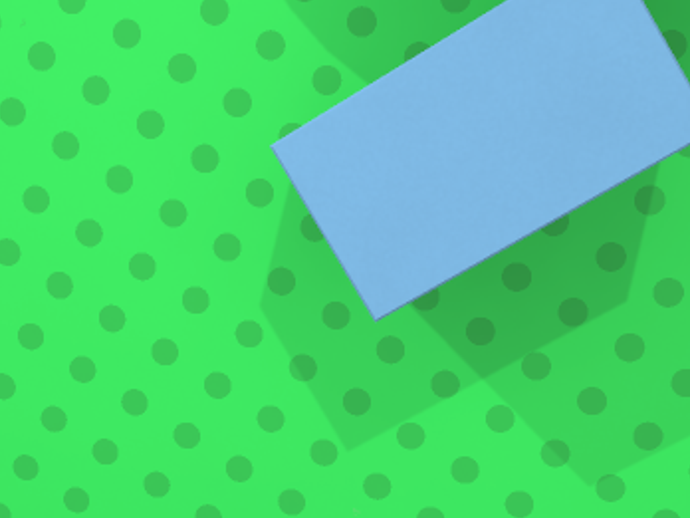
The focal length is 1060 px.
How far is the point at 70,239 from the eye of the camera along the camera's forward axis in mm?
192

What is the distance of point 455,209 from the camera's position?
0.498 feet

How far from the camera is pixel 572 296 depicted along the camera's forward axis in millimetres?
185

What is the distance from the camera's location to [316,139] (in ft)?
0.499

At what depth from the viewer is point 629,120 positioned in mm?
147

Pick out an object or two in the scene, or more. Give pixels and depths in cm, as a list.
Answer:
- block (494, 131): 14.9 cm
